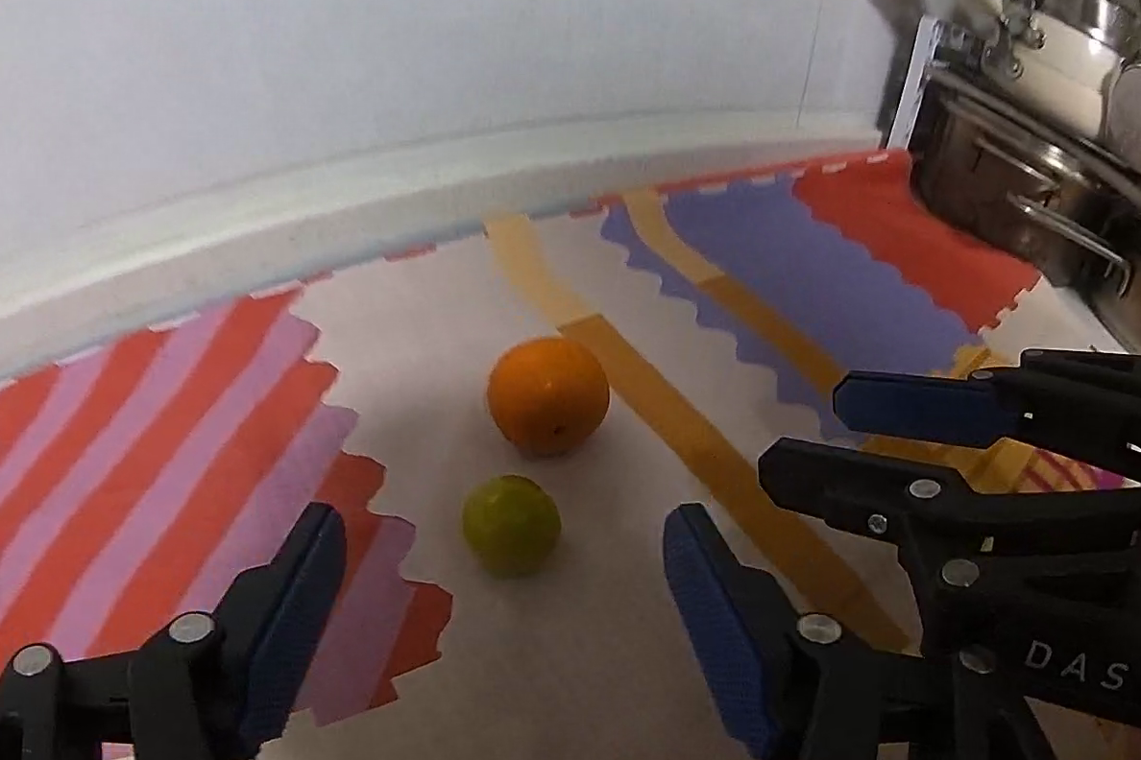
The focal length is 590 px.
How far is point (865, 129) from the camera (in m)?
0.430
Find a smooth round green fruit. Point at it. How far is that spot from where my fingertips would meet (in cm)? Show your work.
Where the fingertips would meet: pixel (503, 515), depth ~ 13.1 cm
Smooth round green fruit: pixel (508, 516), depth ~ 16.4 cm
Ahead = object depth - fingertip depth = 16.4 - 13.1 = 3.3 cm
Right of the fingertips ~ 0.1 cm
Down from the fingertips ~ 0.9 cm
Distance = sqrt(ahead**2 + right**2 + down**2) = sqrt(3.3**2 + 0.1**2 + 0.9**2) = 3.4 cm
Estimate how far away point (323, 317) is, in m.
0.258
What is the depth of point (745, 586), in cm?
8.2
